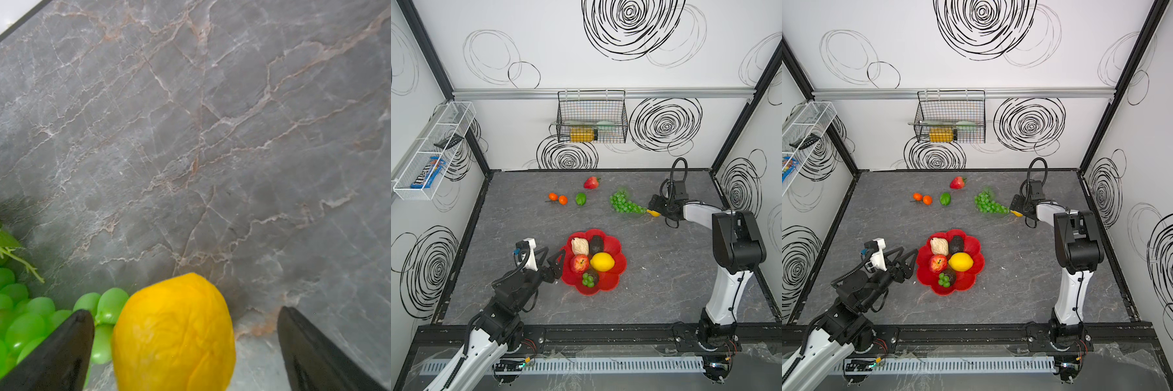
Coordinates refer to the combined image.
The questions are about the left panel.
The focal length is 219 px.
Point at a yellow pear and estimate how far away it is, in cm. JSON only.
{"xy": [173, 338], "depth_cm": 7.8}
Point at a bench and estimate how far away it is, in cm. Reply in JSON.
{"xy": [285, 135], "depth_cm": 11.8}
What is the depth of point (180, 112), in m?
0.141
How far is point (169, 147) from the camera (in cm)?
14.1
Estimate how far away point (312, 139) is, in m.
0.113
